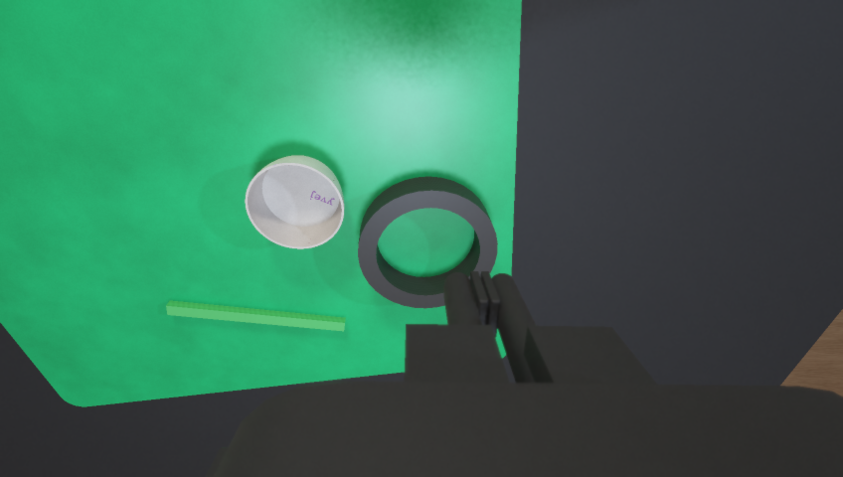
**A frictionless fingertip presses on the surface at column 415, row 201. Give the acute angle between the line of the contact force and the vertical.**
0 deg

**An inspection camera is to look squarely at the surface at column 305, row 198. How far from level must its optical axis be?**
90 deg

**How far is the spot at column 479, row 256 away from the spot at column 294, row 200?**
140 mm

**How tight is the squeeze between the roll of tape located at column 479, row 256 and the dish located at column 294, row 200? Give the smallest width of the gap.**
16 mm

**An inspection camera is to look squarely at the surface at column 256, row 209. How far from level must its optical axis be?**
8 deg

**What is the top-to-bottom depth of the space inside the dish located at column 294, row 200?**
23 mm

